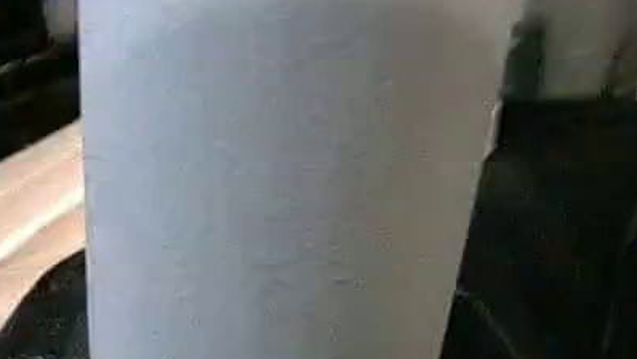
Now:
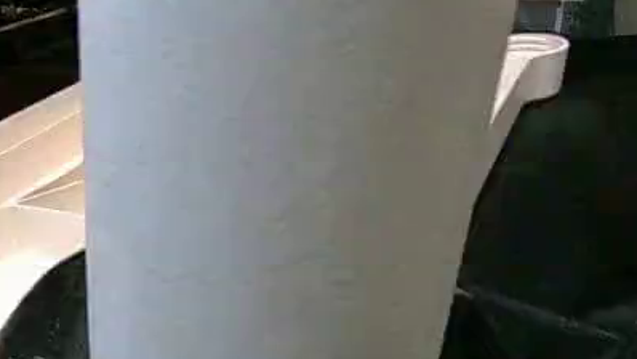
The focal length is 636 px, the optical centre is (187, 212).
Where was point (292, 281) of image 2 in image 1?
moved
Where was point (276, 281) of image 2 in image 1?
moved
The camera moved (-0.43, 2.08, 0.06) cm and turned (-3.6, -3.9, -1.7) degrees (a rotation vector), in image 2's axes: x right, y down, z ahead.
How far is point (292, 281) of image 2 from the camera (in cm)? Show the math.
Same point in image 1: it moved, so can't triangulate
Estimated depth ≈ 6.0 cm
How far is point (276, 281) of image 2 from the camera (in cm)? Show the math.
Same point in image 1: it moved, so can't triangulate
Estimated depth ≈ 6.0 cm
